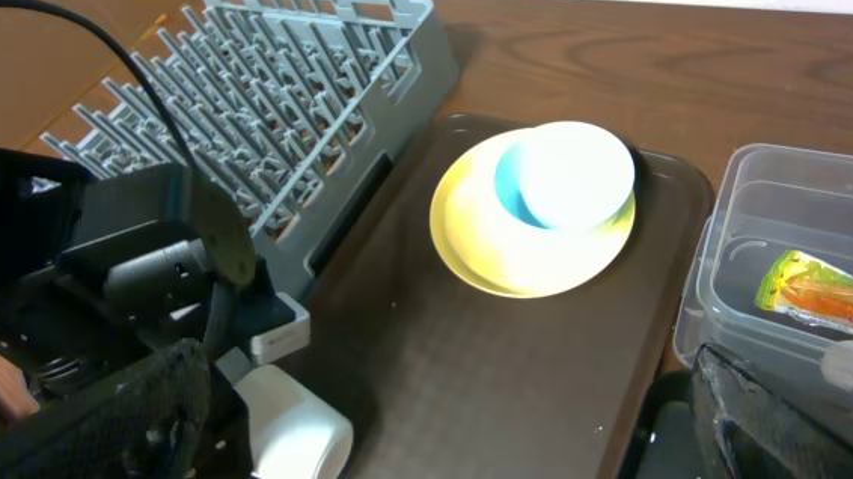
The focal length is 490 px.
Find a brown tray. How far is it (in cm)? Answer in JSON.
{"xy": [486, 386], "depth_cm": 38.3}
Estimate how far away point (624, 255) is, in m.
0.414
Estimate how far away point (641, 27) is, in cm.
56.8
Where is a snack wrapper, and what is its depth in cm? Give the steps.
Location: (811, 291)
Edges: (834, 328), (852, 276)
Size in the image = sqrt((852 - 834)^2 + (328 - 276)^2) = 55 px
Physical size ≈ 3.7 cm
Depth = focal length * physical size / size in the image = 490 * 3.7 / 55 = 33.0 cm
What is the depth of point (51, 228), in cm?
21.0
